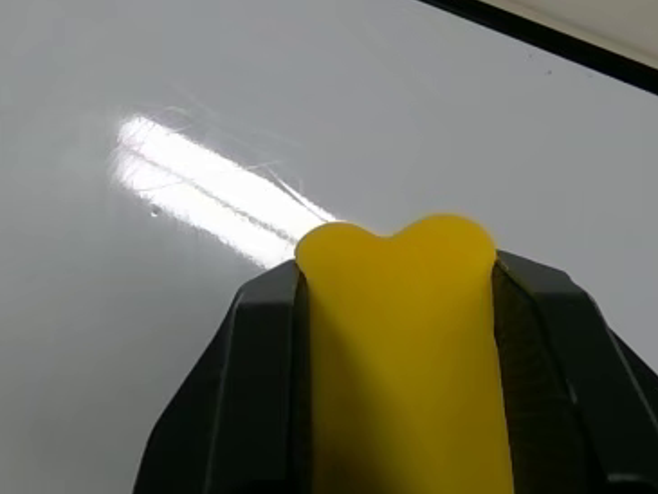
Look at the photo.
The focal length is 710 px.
From where this photo was taken, how far away is pixel (556, 71)? Tell me briefly.
Answer:
The camera is 13.7 cm from pixel (556, 71).
In terms of depth, which comes first from the camera: pixel (287, 397) or pixel (172, 264)? Tell me briefly.
Answer:
pixel (287, 397)
Which of pixel (233, 475) and pixel (484, 388) is the camera farther from? Tell me briefly.
Answer:
Probably pixel (484, 388).
Which is closer to where the photo was taken from, pixel (446, 13) or pixel (323, 467)? Tell me briefly.
Answer:
It looks like pixel (323, 467) is nearer.
